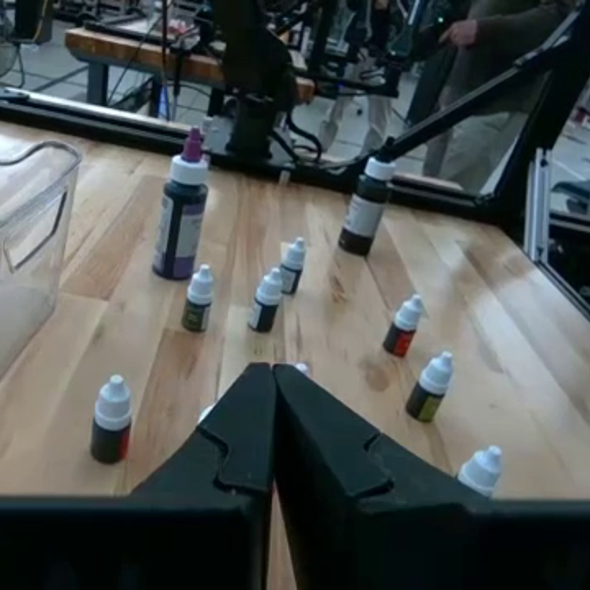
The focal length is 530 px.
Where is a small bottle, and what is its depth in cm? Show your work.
Location: (435, 377)
Opposite edges: (415, 418), (448, 352)
Size in the image = sqrt((448 - 415)^2 + (418 - 352)^2) = 74 px
True size ≈ 4.8 cm
Depth = focal length * true size / size in the image = 530 * 4.8 / 74 = 34.4 cm
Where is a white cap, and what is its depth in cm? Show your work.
Location: (115, 394)
Opposite edges: (113, 376), (113, 430)
Size in the image = 430 - 376 = 54 px
True size ≈ 2.6 cm
Depth = focal length * true size / size in the image = 530 * 2.6 / 54 = 25.5 cm
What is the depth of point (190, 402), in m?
0.314
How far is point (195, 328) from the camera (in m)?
0.376
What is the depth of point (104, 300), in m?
0.387
